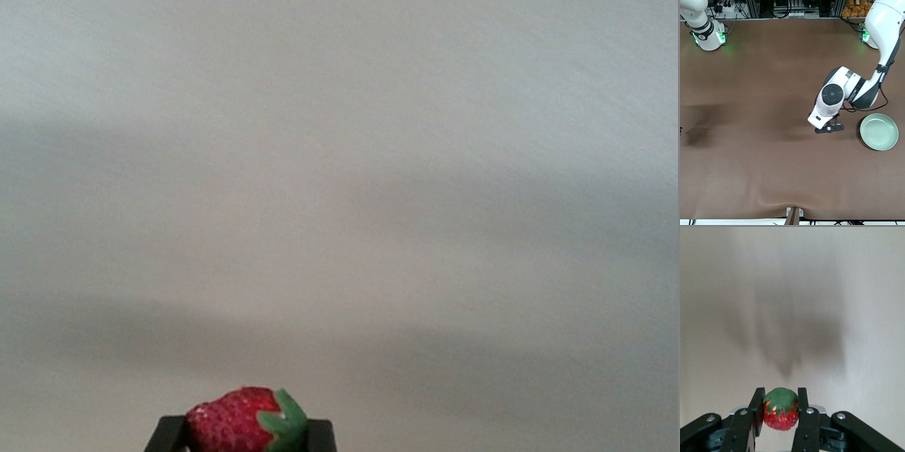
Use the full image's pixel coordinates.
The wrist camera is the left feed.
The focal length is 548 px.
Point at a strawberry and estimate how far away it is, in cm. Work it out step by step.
Position in the image: (244, 445)
Edge pixels: (190, 448), (306, 448)
Apparent size = 306 − 190 = 116 px
True size ≈ 3.2 cm
Distance from the camera = focal length × true size / apparent size = 548 × 3.2 / 116 = 15.1 cm
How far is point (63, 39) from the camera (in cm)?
23.2
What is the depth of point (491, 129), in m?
0.229
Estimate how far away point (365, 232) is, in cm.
24.3
